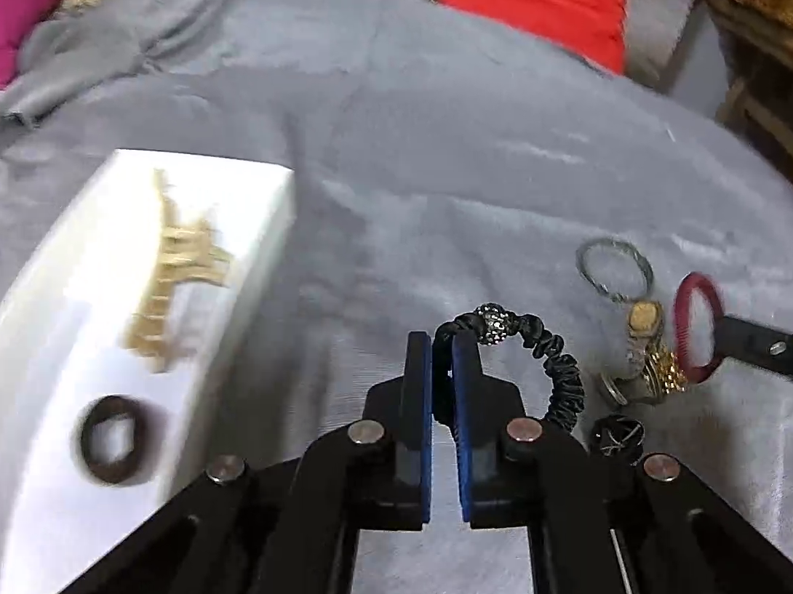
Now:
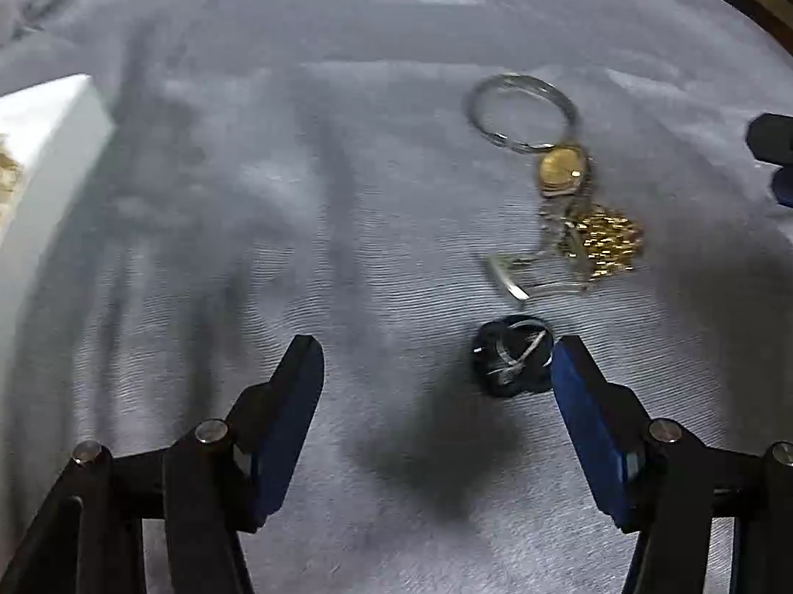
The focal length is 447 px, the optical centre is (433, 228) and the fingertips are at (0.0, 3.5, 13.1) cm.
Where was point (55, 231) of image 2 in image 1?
[253, 306]
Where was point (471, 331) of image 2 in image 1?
[588, 424]
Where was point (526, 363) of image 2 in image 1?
[625, 444]
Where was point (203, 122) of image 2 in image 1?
[369, 230]
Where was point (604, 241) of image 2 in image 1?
[669, 370]
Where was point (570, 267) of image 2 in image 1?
[647, 386]
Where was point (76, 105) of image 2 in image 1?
[280, 198]
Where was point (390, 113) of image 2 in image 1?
[523, 257]
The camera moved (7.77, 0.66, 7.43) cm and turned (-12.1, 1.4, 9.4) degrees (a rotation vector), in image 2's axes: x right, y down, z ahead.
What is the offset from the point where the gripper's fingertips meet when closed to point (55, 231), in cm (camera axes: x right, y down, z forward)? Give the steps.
In image 1: (253, 306)
Lens distortion: too large to triangulate
Depth by eye ≈ 15.4 cm
Right of the camera ≈ -17.8 cm
Down from the camera ≈ 0.1 cm
From the fingertips = (right, down, depth) - fingertips = (-17.8, 0.1, 15.4) - (0.0, 3.5, 13.1) = (-17.8, -3.4, 2.3) cm
Between the fingers? no
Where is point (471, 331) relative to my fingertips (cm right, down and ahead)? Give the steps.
In image 1: (588, 424)
Lens distortion: too large to triangulate
Depth by eye ≈ 16.3 cm
Right of the camera = (x - centre x) · depth / focal length = (471 - 433) · 16.3 / 447 = 1.4 cm
Down from the camera = (y - centre y) · depth / focal length = (331 - 228) · 16.3 / 447 = 3.8 cm
From the fingertips = (right, down, depth) - fingertips = (1.4, 3.8, 16.3) - (0.0, 3.5, 13.1) = (1.4, 0.3, 3.2) cm
Between the fingers? no
